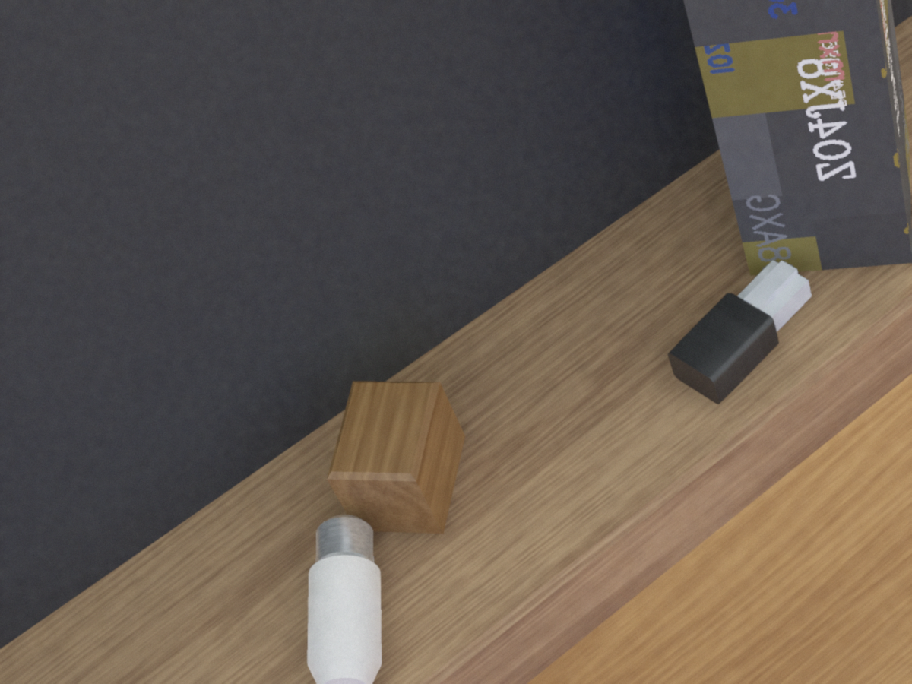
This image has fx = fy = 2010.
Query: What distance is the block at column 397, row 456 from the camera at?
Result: approx. 480 mm
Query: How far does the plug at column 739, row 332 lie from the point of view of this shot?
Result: approx. 495 mm
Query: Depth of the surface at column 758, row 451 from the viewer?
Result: approx. 498 mm
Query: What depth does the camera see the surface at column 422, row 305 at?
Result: approx. 520 mm
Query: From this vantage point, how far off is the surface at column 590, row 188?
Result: approx. 528 mm
